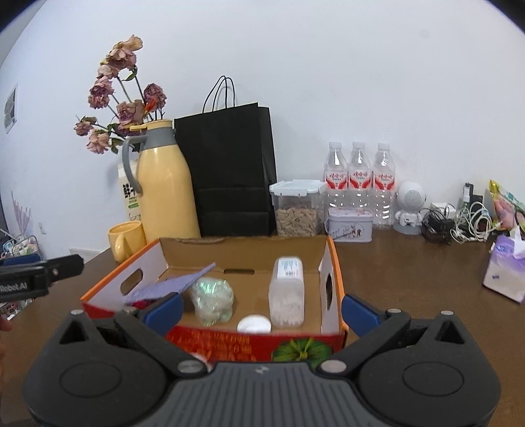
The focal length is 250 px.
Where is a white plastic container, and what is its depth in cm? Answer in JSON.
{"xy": [298, 200], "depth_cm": 54.4}
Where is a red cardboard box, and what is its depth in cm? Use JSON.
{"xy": [245, 261], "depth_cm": 44.3}
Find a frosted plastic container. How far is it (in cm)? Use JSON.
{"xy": [287, 285], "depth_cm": 29.1}
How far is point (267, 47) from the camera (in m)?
0.527
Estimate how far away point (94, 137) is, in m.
0.510
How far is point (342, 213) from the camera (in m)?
0.551
